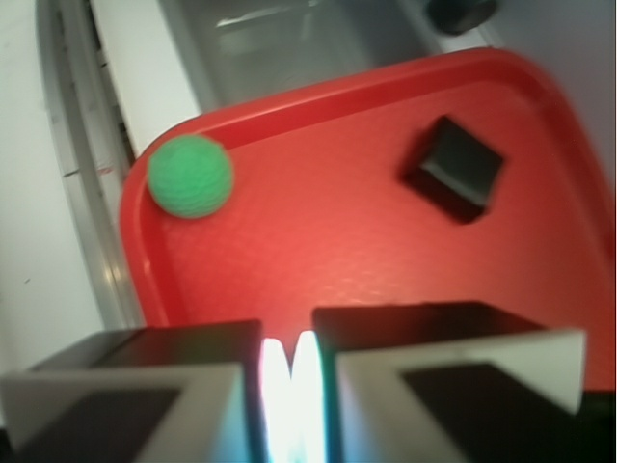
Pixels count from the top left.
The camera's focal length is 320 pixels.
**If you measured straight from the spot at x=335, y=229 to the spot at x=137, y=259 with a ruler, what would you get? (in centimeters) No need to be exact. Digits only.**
10

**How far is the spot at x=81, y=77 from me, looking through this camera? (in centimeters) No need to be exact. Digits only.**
17

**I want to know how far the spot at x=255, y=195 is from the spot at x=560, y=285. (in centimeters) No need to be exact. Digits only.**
19

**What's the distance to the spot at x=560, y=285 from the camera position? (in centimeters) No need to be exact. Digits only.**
18

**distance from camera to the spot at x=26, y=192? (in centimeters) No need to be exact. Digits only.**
18

